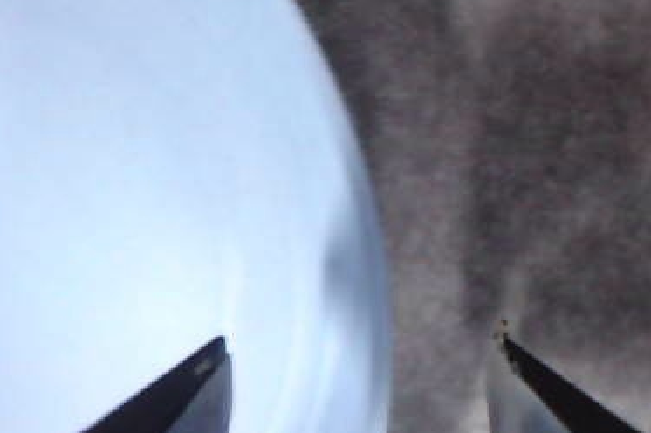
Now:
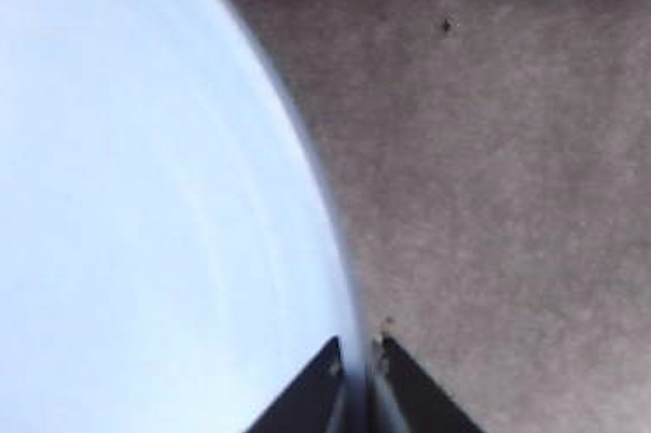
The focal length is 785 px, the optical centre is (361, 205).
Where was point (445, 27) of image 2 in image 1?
out of view
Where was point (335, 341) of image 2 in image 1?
on the gripper
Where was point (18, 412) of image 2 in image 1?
out of view
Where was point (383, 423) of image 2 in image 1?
on the gripper
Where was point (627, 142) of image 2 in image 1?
out of view
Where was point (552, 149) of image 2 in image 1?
out of view
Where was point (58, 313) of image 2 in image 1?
out of view
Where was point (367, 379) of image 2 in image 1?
on the gripper
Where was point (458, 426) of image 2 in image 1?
on the gripper
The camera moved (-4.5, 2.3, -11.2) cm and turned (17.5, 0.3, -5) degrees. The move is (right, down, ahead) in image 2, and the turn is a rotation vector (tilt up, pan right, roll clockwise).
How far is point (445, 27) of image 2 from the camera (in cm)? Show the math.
In image 1: out of view, so can't triangulate
Estimated depth ≈ 26.8 cm
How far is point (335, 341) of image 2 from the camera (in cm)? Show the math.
In image 1: it moves with the camera, so can't triangulate
Estimated depth ≈ 12.5 cm
